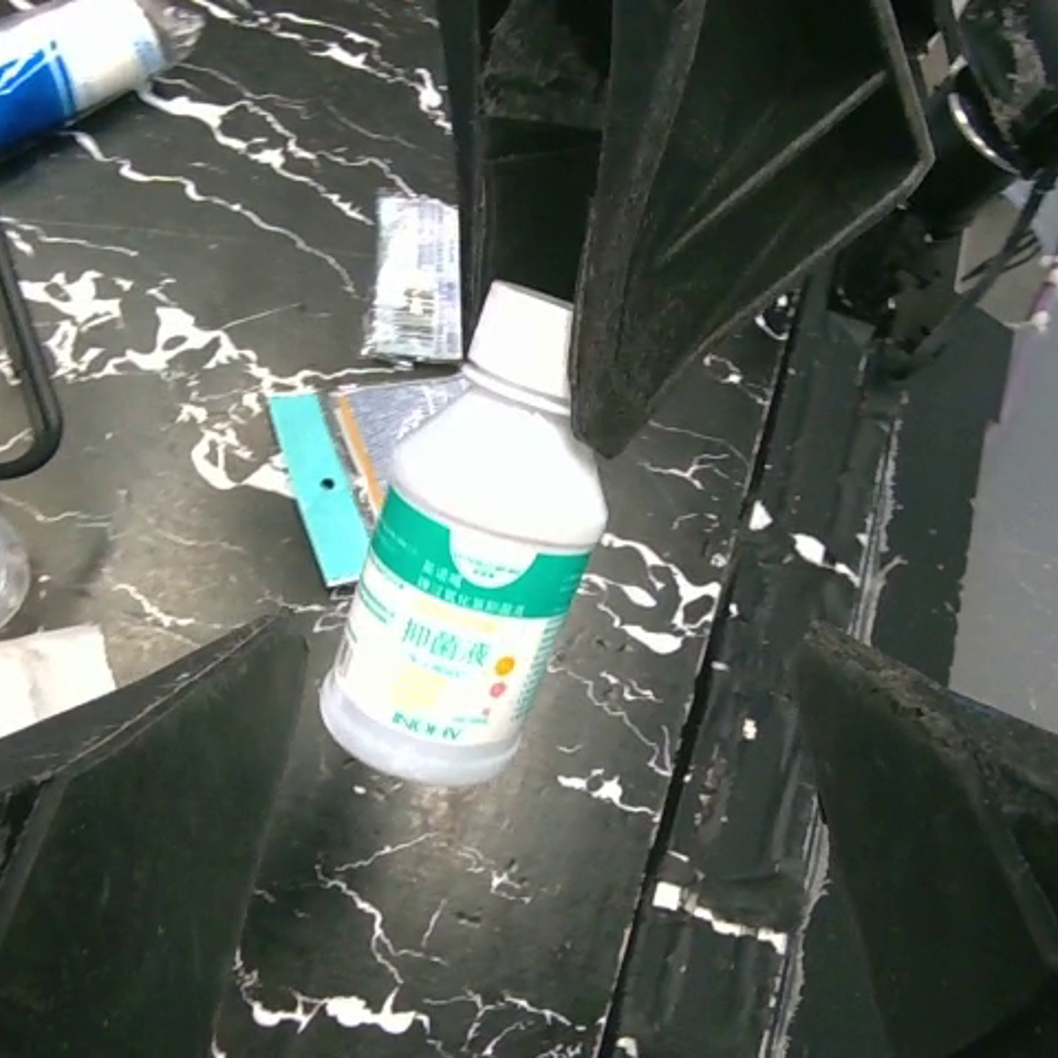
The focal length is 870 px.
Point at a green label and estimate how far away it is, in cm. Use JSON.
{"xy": [474, 571], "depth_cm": 16.2}
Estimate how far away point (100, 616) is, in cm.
28.8
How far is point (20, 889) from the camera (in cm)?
7.6
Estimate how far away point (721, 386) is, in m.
0.400
